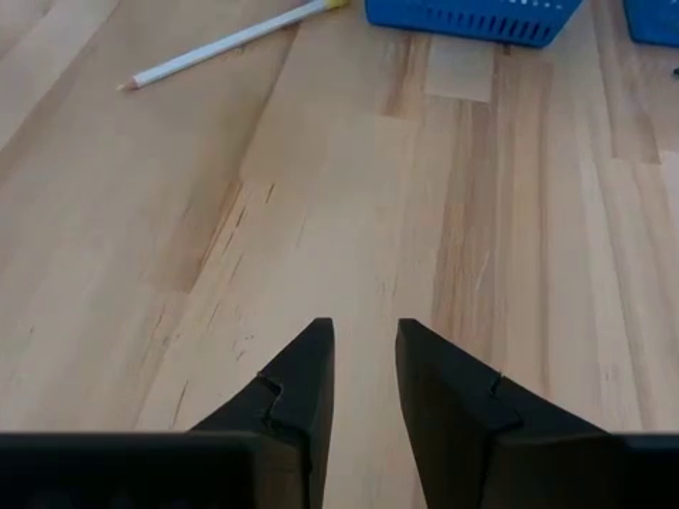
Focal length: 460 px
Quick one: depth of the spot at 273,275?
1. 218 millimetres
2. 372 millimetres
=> 1.
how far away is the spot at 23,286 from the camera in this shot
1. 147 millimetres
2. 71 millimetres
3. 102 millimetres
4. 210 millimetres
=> 4.
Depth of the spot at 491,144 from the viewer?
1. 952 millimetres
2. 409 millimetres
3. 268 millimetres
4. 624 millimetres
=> 3.
